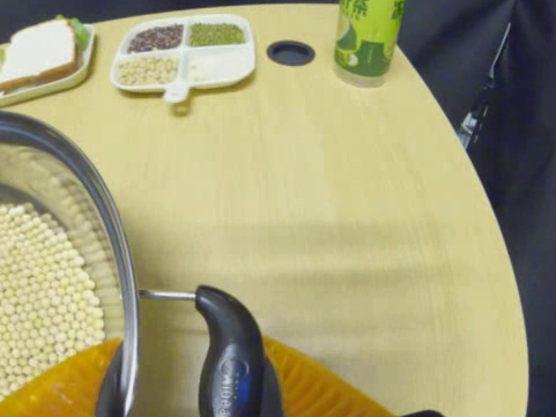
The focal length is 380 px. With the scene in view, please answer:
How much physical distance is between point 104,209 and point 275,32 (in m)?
0.409

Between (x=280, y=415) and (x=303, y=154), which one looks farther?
(x=303, y=154)

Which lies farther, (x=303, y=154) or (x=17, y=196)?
(x=303, y=154)

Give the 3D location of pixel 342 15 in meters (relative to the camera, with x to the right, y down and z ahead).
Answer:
(0.076, -0.210, 0.320)

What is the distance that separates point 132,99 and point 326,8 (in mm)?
350

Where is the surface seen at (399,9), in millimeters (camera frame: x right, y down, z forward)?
(127, -202, 291)

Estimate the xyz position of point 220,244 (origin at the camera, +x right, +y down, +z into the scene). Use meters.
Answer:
(-0.042, 0.030, 0.274)

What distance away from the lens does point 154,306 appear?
24.1 cm

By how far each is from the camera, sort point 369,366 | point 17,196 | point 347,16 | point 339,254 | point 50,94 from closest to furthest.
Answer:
point 17,196 < point 369,366 < point 339,254 < point 347,16 < point 50,94

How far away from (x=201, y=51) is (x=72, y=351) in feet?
1.208

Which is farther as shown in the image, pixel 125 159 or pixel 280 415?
pixel 125 159

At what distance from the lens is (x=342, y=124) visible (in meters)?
0.348

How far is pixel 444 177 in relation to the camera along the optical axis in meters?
0.319

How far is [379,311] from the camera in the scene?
9.84 inches

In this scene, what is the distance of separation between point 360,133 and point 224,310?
0.265 meters

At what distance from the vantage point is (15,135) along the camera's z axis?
16.3 centimetres

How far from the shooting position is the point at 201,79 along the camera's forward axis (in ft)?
1.184

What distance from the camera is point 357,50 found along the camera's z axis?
0.341 meters

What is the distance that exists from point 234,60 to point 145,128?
0.133 m

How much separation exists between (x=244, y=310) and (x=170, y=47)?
0.388 meters

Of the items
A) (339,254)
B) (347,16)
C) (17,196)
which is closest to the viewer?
(17,196)

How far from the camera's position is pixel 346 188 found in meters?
0.307

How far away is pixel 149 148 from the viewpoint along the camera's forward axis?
1.063 feet
